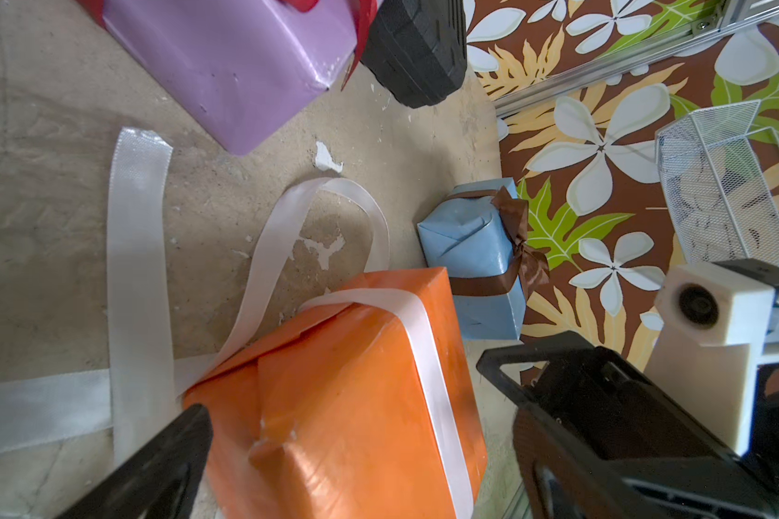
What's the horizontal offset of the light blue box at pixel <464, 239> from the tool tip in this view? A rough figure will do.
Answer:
About 9 centimeters right.
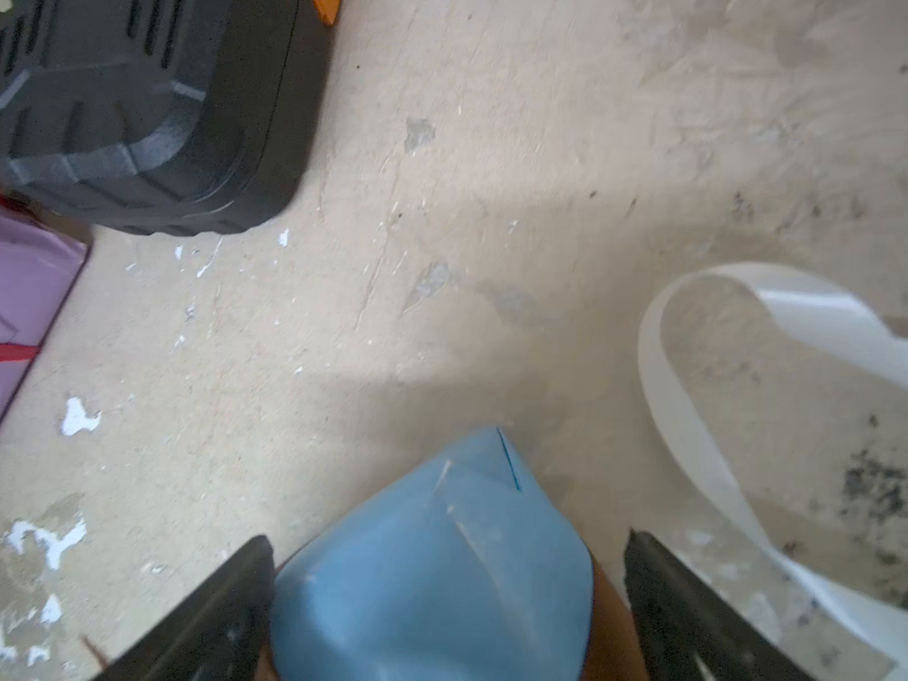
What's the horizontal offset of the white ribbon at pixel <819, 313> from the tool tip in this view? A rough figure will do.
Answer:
About 13 centimeters right.
